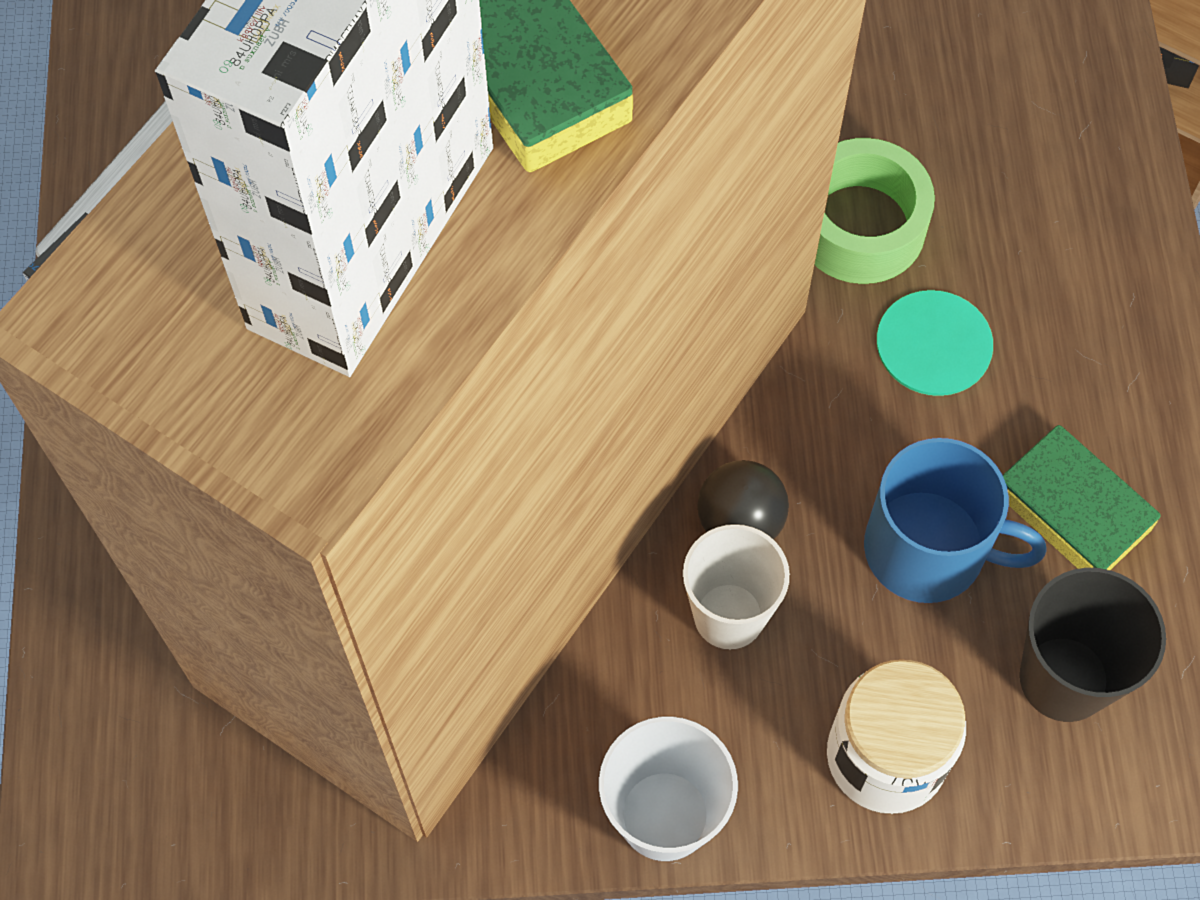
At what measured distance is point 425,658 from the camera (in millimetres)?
1115

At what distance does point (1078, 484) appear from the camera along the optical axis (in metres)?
1.45

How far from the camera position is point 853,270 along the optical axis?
1535mm

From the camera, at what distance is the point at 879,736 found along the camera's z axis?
1.30 metres

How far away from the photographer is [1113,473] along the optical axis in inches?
57.25

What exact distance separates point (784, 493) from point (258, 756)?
0.42 m

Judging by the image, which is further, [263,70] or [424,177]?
[424,177]

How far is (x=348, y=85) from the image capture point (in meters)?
0.77

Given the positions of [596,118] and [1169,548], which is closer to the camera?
[596,118]

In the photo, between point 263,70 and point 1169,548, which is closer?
point 263,70

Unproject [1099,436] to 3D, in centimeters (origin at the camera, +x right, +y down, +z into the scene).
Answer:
(38.0, -1.0, 149.7)

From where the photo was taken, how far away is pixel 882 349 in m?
1.52

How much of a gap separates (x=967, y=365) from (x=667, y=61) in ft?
1.97

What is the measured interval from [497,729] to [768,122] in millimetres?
488

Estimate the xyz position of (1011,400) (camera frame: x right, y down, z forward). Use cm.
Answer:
(31.6, -3.8, 150.9)

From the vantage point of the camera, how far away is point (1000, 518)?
1373mm

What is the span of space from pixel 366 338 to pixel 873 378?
68.5 centimetres
